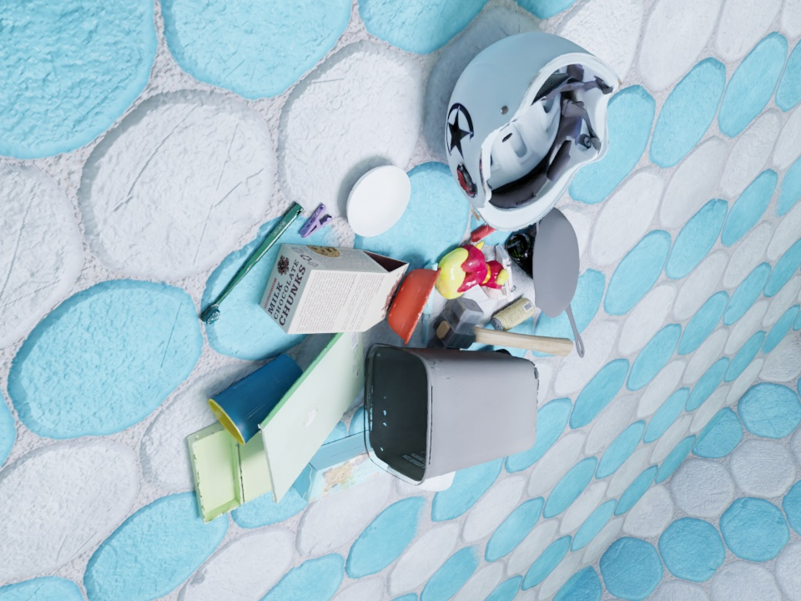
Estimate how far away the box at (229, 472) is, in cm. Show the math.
Edge pixels: (216, 422), (235, 508)
Physical span ≈ 13.2 cm
Span in the image = √((235 − 216)² + (508 − 422)²) = 88 px
Focal length ≈ 770 px
Depth = focal length × physical span ÷ span in the image = 770 × 13.2 ÷ 88 = 115.5 cm
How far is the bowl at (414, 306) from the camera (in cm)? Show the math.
Edge pixels: (437, 270), (403, 344)
Physical span ≈ 12.3 cm
Span in the image = √((437 − 403)² + (344 − 270)²) = 81 px
Depth = focal length × physical span ÷ span in the image = 770 × 12.3 ÷ 81 = 116.9 cm
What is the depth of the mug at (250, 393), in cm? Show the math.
Edge pixels: (221, 424), (299, 366)
Physical span ≈ 13.4 cm
Span in the image = √((299 − 221)² + (424 − 366)²) = 97 px
Depth = focal length × physical span ÷ span in the image = 770 × 13.4 ÷ 97 = 106.4 cm
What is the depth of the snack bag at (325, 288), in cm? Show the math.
Edge pixels: (265, 286), (392, 297)
Physical span ≈ 17.5 cm
Span in the image = √((392 − 265)² + (297 − 286)²) = 127 px
Depth = focal length × physical span ÷ span in the image = 770 × 17.5 ÷ 127 = 106.1 cm
